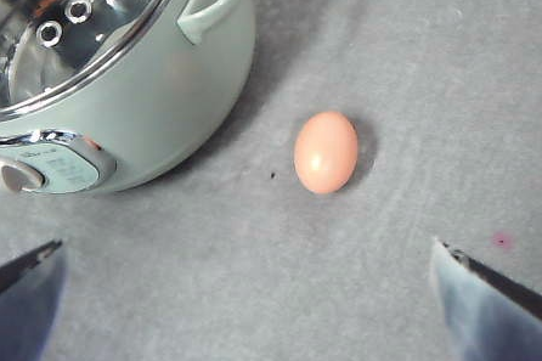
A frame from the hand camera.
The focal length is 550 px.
Locate the egg and estimate the distance from the camera (centimeters). Format: JSON

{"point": [326, 152], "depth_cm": 35.4}

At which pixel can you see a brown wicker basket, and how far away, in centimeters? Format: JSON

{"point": null, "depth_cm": null}

Point to the pot, then give the depth in centimeters. Format: JSON

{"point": [154, 102], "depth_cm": 34.9}

